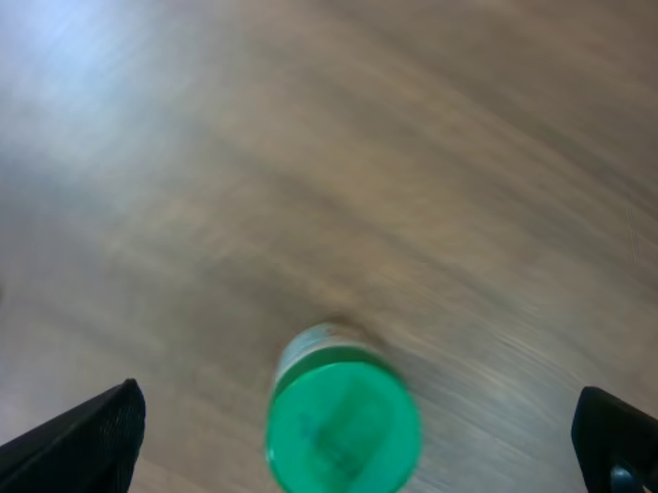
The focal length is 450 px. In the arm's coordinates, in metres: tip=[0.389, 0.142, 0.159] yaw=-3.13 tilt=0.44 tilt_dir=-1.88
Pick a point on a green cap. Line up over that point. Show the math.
Green cap: pixel (343, 426)
Spot straight below the gripper: (316, 300)
Gap right in the image ≈ 0.006 m
Gap up in the image ≈ -0.035 m
Image right, in the arm's axes = (cos(yaw), sin(yaw)) = (cos(-3.13), sin(-3.13)) = (-1.000, -0.012)
Image up, in the arm's axes = (-sin(yaw), cos(yaw)) = (0.012, -1.000)
Move = gap right * image right + gap up * image up = 0.006 * (-1.000, -0.012) + (-0.035) * (0.012, -1.000) = (-0.006, 0.035) m
New position = tip + move = (0.389, 0.142) + (-0.006, 0.035) = (0.383, 0.177) m
Length of the move = sqrt((-0.006)^2 + 0.035^2) = 0.036 m
Lined up to begin with (within 0.02 m)? 0.036 >= 0.02, so no
